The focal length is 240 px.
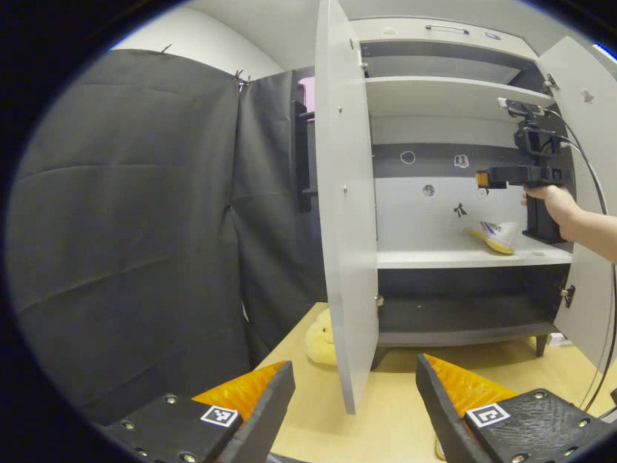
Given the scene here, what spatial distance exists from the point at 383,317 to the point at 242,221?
3.016ft

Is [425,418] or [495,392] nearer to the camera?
[495,392]

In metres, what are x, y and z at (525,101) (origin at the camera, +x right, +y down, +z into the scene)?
(0.546, -0.432, 0.333)

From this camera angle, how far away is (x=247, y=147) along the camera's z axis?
1.16m

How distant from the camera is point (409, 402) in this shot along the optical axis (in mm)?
336

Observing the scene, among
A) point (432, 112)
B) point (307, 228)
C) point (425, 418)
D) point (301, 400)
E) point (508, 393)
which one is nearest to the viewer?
point (508, 393)

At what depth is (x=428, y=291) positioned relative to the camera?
25.74 inches

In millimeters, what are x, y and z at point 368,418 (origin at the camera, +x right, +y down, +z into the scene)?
(95, 427, 323)

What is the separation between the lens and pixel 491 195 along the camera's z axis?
569 millimetres

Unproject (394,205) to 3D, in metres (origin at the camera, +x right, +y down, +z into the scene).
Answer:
(0.274, -0.096, 0.717)

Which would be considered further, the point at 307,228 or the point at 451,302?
the point at 307,228

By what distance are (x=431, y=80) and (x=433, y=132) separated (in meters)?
0.27

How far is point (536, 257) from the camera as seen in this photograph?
0.34m

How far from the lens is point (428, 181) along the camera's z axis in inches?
25.78

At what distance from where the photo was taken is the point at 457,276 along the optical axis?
0.61m

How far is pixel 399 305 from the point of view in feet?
1.98

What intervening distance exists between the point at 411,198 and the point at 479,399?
0.71 m

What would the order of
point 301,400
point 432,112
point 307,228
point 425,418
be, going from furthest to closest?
point 307,228, point 432,112, point 301,400, point 425,418

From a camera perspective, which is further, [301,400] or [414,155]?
[414,155]

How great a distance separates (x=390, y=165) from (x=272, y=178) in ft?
1.96

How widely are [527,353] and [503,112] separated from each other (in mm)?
822

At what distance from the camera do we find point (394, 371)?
456 millimetres

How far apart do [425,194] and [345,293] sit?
576mm
